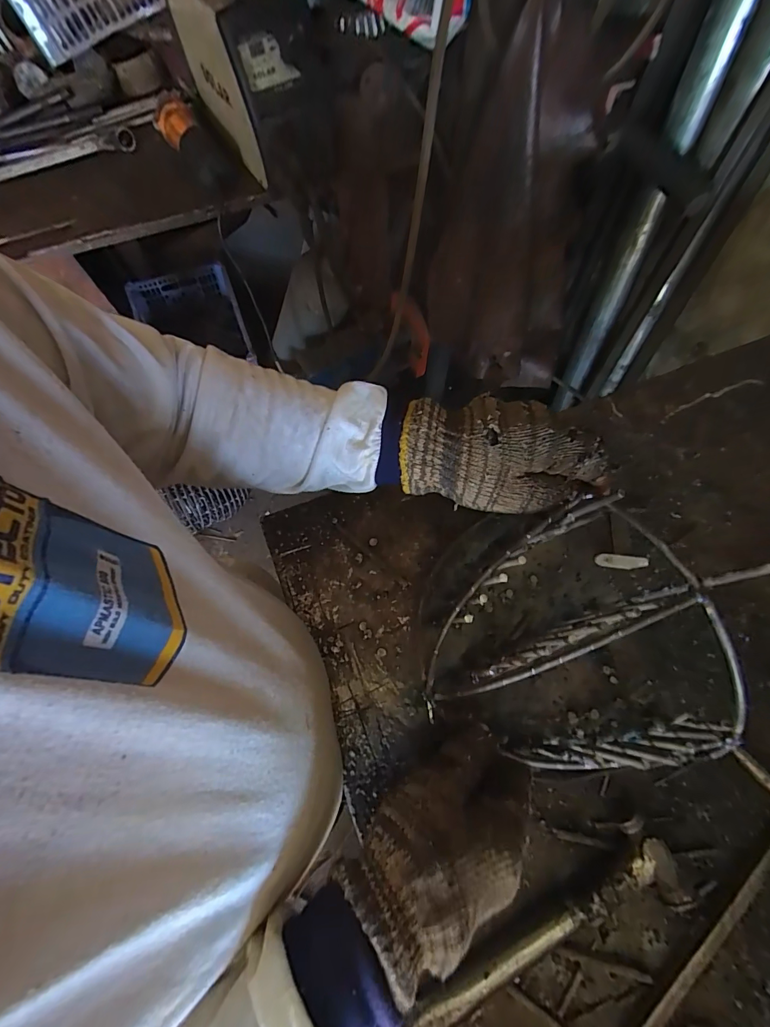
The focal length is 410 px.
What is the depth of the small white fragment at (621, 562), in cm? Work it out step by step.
Edges: (594, 559), (648, 565)
Physical size ≈ 5.3 cm
Size in the image = √((648 - 594)² + (565 - 559)²) = 54 px
Depth = focal length · physical size / size in the image = 410 · 5.3 / 54 = 40.2 cm
